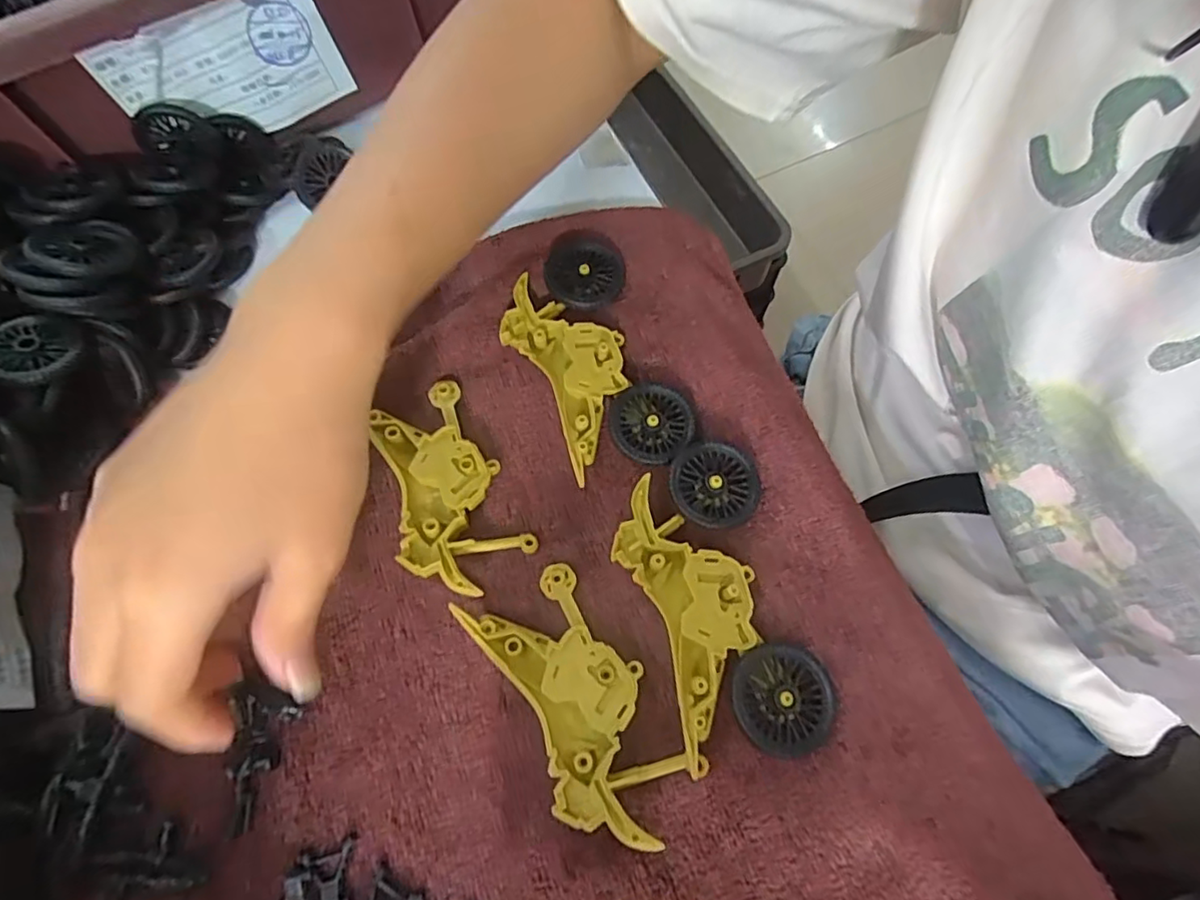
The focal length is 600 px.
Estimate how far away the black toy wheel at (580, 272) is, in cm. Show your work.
Edges: (543, 272), (626, 272)
Actual size ≈ 4.1 cm
Apparent size = 626 - 543 = 83 px
Depth = focal length × actual size / apparent size = 600 × 4.1 / 83 = 29.6 cm
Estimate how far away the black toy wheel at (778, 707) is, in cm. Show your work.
Edges: (784, 642), (784, 758)
Actual size ≈ 4.3 cm
Apparent size = 758 - 642 = 116 px
Depth = focal length × actual size / apparent size = 600 × 4.3 / 116 = 22.2 cm
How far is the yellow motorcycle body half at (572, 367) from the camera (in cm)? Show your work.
Edges: (525, 273), (583, 488)
Actual size ≈ 10.3 cm
Apparent size = √((583 - 525)² + (488 - 273)²) = 223 px
Depth = focal length × actual size / apparent size = 600 × 10.3 / 223 = 27.7 cm
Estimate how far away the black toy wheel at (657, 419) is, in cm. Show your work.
Edges: (608, 424), (696, 424)
Actual size ≈ 3.9 cm
Apparent size = 696 - 608 = 88 px
Depth = focal length × actual size / apparent size = 600 × 3.9 / 88 = 26.6 cm
